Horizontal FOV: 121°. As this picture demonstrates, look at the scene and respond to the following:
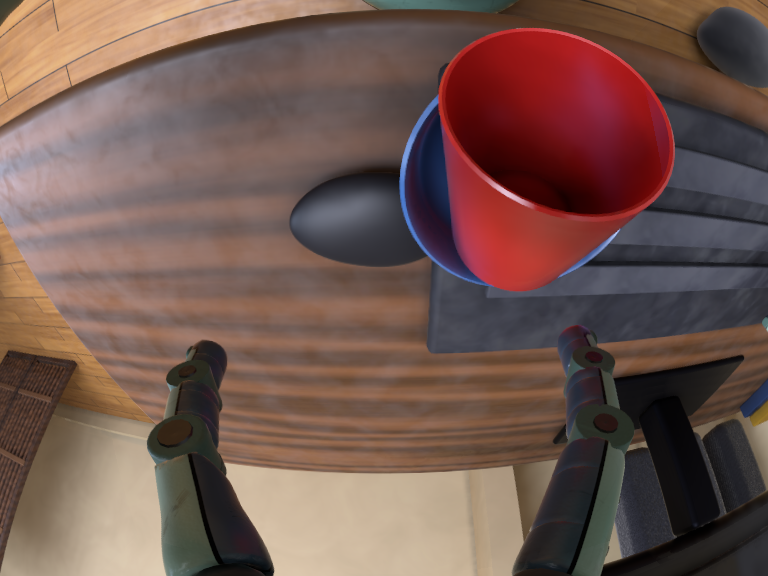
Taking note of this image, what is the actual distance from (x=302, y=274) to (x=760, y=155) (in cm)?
39.4

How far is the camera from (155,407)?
461 mm

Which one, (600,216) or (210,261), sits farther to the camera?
(210,261)

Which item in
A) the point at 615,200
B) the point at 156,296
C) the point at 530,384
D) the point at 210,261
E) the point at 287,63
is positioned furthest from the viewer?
the point at 530,384

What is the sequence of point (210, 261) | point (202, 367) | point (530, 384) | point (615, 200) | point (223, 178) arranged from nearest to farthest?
point (202, 367)
point (615, 200)
point (223, 178)
point (210, 261)
point (530, 384)

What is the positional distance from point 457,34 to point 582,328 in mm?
168

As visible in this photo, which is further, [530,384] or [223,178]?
[530,384]

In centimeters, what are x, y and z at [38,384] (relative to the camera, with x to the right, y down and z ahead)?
(-226.5, 63.3, 156.5)

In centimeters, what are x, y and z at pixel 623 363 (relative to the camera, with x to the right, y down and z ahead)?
(29.0, 9.1, 37.0)

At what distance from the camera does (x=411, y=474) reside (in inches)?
81.97

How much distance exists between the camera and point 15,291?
51.61 inches

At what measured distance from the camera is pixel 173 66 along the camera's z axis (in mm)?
167

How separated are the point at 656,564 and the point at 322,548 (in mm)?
2024

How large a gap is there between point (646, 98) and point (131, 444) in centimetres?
317.5

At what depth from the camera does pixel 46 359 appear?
1709 millimetres

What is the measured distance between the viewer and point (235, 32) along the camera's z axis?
0.162 m

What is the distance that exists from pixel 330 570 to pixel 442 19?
231.6 cm

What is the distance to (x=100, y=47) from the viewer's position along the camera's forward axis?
0.650 m

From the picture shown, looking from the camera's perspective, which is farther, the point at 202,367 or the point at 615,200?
the point at 615,200

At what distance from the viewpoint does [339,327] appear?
32.2cm

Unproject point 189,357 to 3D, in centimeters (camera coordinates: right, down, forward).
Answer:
(-5.0, 1.8, 8.3)

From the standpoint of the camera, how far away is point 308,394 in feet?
1.324

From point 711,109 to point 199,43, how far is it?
0.349 metres
